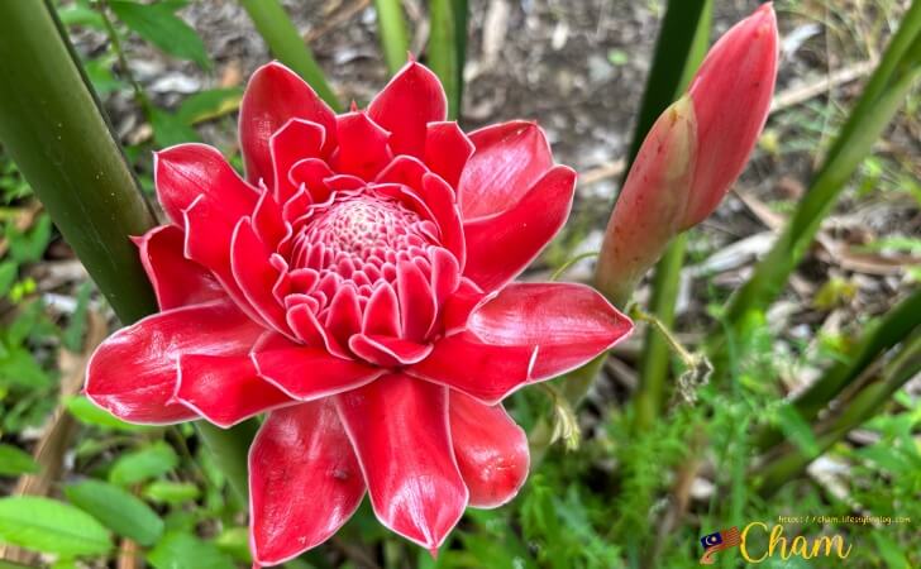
estimated 3D distance, the flower bud located at [650, 201] to the pink flower cone located at [356, 309]:
90 mm
width (the red petal located at [156, 358]):
31 mm
the pink flower cone located at [356, 309] width estimate:
148 mm
